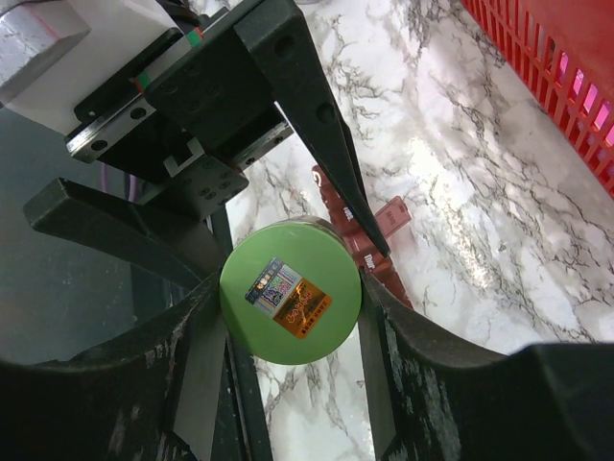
1. Checking: how far is the surface at (81, 128) from the surface at (511, 116)?
approximately 38.1 cm
2. Camera-to-surface at (271, 263) range?
approximately 12.7 cm
3. So how far away from us is the surface at (81, 128) in this picture?
approximately 14.2 cm
4. Pick the nearer of the surface at (140, 54) and the surface at (560, 150).
the surface at (140, 54)
